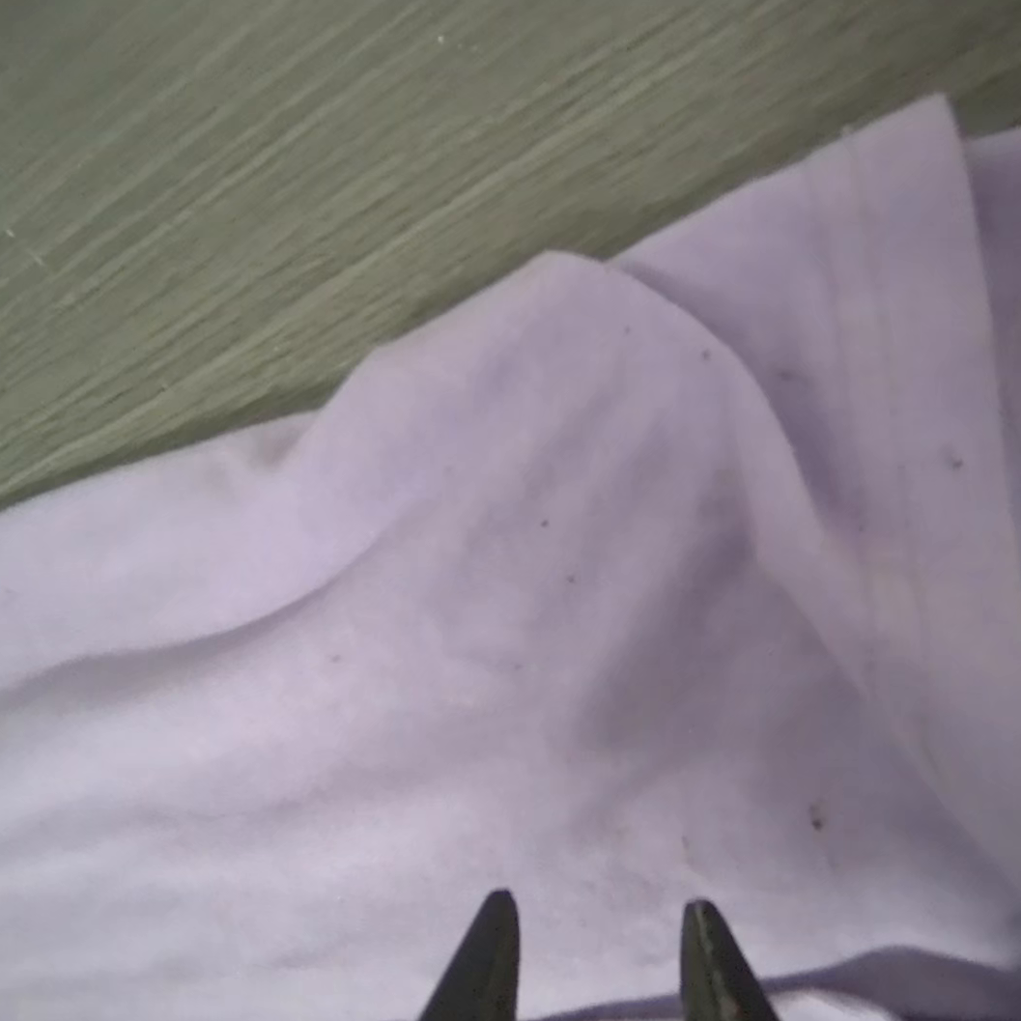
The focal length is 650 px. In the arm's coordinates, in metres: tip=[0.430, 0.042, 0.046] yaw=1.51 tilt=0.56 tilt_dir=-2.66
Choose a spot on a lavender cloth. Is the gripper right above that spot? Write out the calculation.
Lavender cloth: pixel (716, 584)
Where the gripper would land: (641, 853)
Error right in the picture: about 0.014 m
Error up in the picture: about 0.046 m
Picture right, in the arm's axes = (cos(yaw), sin(yaw)) = (cos(1.51), sin(1.51)) = (0.061, 0.998)
Picture up, in the arm's axes = (-sin(yaw), cos(yaw)) = (-0.998, 0.061)
Move = error right * picture right + error up * picture up = 0.014 * (0.061, 0.998) + 0.046 * (-0.998, 0.061) = (-0.045, 0.017) m
Target = tip + move = (0.430, 0.042) + (-0.045, 0.017) = (0.385, 0.059) m
Length of the move = sqrt((-0.045)^2 + 0.017^2) = 0.048 m
Lined up (within 0.02 m)? 0.048 >= 0.02, so no
